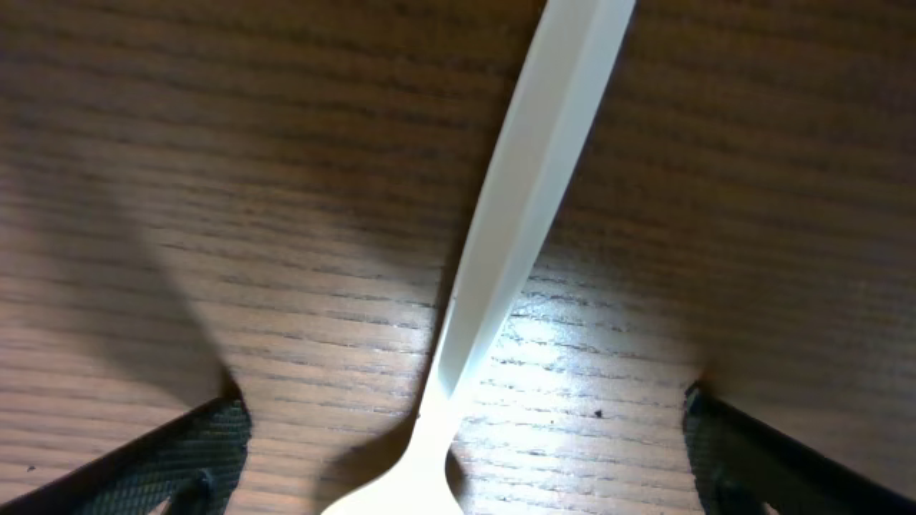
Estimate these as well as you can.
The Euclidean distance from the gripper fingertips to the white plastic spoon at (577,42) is 7.3 centimeters.
